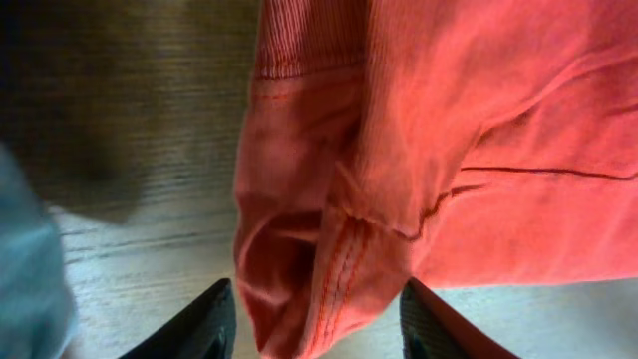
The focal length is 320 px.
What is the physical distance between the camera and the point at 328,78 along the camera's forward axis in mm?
80

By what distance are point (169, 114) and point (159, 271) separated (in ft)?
0.20

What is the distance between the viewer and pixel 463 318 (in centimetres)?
6.9

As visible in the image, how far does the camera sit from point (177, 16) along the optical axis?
8.1 centimetres

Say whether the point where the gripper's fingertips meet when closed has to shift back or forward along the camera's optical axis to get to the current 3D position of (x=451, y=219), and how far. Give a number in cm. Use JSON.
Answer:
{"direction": "forward", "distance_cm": 2.9}

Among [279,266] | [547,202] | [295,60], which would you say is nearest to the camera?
[295,60]

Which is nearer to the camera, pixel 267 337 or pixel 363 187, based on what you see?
pixel 363 187

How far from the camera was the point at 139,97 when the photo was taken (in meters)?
0.09

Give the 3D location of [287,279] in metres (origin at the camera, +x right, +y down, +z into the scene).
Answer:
(-0.010, 0.030, 0.098)

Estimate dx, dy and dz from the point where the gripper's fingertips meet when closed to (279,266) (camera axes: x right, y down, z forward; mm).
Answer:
(-11, -7, 3)

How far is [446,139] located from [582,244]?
102 millimetres

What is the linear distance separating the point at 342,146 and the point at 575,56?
84 millimetres

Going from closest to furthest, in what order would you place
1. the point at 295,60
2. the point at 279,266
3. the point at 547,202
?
the point at 295,60 → the point at 279,266 → the point at 547,202

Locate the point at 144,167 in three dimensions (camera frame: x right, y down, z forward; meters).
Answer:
(-0.054, -0.004, 0.098)

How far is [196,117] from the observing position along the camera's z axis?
3.72 inches

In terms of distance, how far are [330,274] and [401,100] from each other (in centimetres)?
4.8

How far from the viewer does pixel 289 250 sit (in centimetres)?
9.8

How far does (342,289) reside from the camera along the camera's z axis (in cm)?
8.7

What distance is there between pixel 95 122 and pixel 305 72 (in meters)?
0.06

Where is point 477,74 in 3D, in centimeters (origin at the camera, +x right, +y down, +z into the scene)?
(4.4, -3.0, 9.0)

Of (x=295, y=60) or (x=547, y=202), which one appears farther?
(x=547, y=202)

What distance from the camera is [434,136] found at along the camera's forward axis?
0.299 feet

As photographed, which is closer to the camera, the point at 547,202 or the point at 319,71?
the point at 319,71

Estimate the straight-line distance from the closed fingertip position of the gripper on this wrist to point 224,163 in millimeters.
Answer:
50

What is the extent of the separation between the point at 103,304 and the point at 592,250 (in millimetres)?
208

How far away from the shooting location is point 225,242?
4.67 inches

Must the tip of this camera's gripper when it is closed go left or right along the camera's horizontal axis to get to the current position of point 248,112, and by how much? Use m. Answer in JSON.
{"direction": "left", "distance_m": 0.017}
